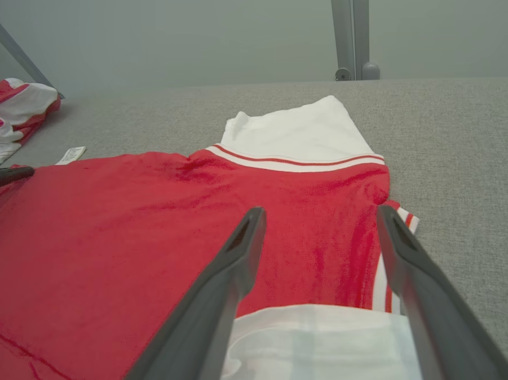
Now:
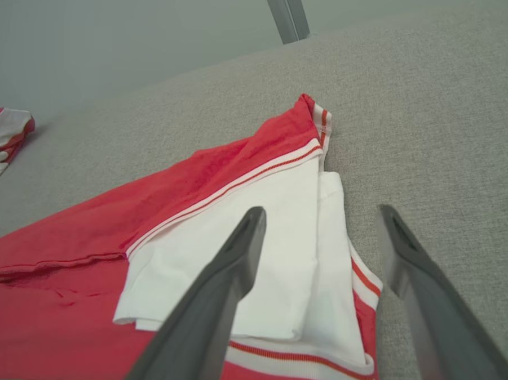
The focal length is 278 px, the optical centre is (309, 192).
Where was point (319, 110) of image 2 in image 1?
[401, 210]
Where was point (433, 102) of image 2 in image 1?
out of view
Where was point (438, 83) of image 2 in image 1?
out of view
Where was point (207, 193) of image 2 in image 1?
hidden
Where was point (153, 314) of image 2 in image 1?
out of view
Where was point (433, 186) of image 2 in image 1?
out of view
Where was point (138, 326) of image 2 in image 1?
out of view
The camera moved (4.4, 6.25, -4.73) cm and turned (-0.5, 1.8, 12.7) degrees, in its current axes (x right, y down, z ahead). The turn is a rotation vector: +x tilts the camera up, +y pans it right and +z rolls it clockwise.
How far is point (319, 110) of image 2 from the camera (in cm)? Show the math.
Match in image 1: (401, 210)
Lens distortion: small
Without the rotation = (401, 210) rotated by (0.5, -1.8, -12.7) degrees = (393, 188)
Parallax in y = 188 - 110 = 78 px
Pixels from centre = 188 - 192 = -4 px
Depth = (focal length * move down - pixels from centre * move ahead) / parallax = (278 * 6.25 - (-4) * (-4.73)) / 78 = (1737.5 - 18.92) / 78 = 1718.58 / 78 = 22.0 cm
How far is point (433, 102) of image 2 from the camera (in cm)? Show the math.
Match in image 1: out of view, so can't triangulate
Estimated depth ~ 22.1 cm
